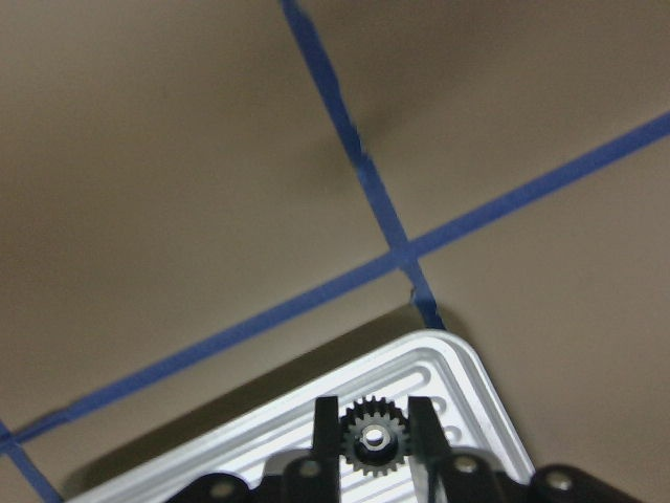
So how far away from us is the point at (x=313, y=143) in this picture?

Approx. 23.2 cm

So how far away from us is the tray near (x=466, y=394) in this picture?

Approx. 26.5 cm

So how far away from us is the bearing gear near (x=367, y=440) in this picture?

Approx. 14.2 cm

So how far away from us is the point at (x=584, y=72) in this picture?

Approx. 22.5 cm

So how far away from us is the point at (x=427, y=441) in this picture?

Approx. 12.7 cm

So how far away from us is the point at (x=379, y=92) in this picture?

Approx. 22.6 cm

